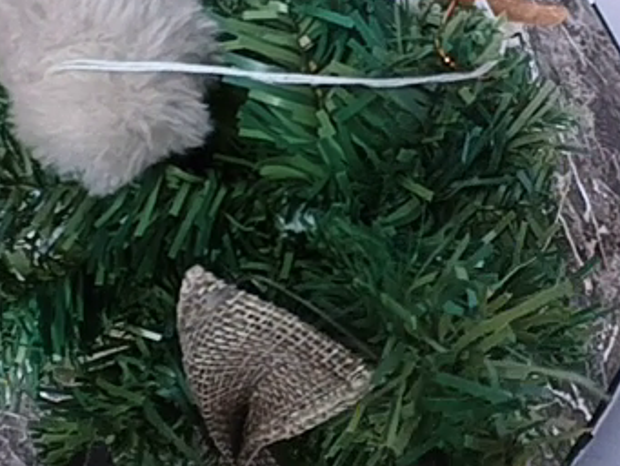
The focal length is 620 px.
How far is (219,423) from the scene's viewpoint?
130 millimetres

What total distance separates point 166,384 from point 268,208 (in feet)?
0.17

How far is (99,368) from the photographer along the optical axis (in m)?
0.15

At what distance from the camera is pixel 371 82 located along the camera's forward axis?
114mm

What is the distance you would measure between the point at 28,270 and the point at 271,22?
0.09 m

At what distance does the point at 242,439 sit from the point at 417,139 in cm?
7.6

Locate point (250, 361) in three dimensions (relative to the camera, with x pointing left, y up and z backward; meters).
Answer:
(0.011, -0.025, -0.119)

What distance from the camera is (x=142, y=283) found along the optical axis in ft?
0.52

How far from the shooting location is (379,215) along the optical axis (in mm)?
143

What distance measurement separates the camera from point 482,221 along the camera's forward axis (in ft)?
0.48

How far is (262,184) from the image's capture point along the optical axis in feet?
0.52

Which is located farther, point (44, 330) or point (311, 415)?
point (44, 330)

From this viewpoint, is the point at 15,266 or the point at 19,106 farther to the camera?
the point at 15,266

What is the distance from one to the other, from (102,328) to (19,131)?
61 millimetres

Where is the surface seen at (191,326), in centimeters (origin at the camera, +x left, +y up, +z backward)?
(2.3, -1.8, -12.0)

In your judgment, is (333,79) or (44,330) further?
(44,330)

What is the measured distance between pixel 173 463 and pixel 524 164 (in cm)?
11.3

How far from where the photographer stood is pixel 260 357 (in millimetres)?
117

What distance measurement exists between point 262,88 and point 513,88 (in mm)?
63

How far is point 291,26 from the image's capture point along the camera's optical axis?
0.13m

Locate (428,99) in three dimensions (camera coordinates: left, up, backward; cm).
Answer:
(-2.5, 2.8, -12.8)
